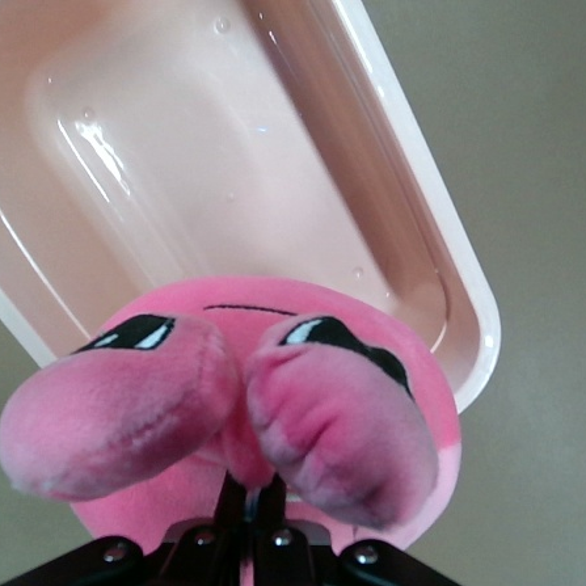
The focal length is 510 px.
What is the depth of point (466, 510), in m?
0.509
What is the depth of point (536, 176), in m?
0.390
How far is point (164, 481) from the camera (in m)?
0.159
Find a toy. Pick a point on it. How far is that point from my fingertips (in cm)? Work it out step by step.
Where the fingertips would meet: at (259, 501), depth ≈ 16.4 cm
Toy: at (256, 379), depth ≈ 13.8 cm
Forward = object depth - fingertip depth = 13.8 - 16.4 = -2.6 cm
Right of the fingertips ≈ 0.1 cm
Down from the fingertips ≈ -4.3 cm
Distance = √(forward² + right² + down²) = √((-2.6)² + 0.1² + (-4.3)²) = 5.0 cm
